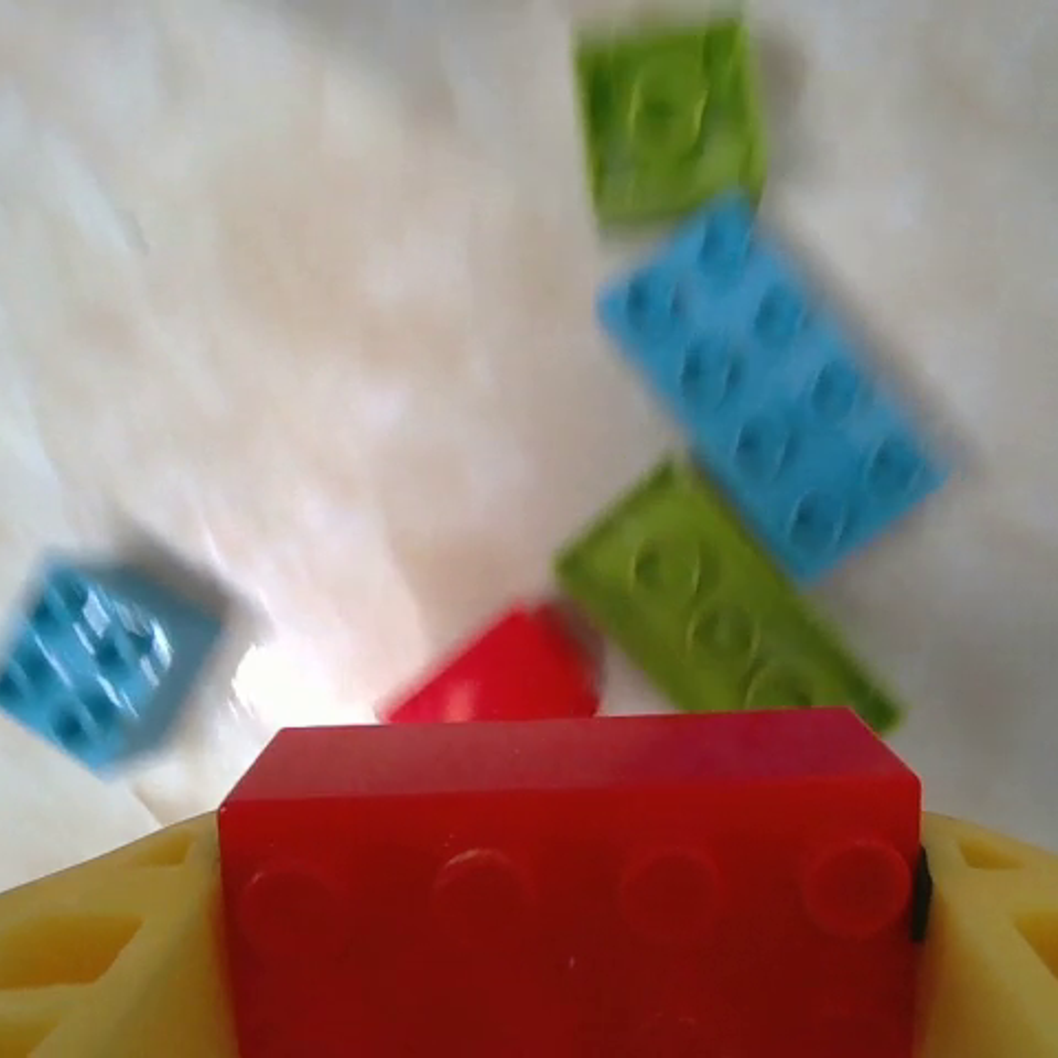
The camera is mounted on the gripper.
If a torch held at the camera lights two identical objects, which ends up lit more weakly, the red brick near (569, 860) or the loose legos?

The loose legos

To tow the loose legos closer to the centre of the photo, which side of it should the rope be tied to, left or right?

Left

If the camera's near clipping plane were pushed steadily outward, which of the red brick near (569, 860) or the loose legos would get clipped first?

The red brick

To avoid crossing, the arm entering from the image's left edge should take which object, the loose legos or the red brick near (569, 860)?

The red brick

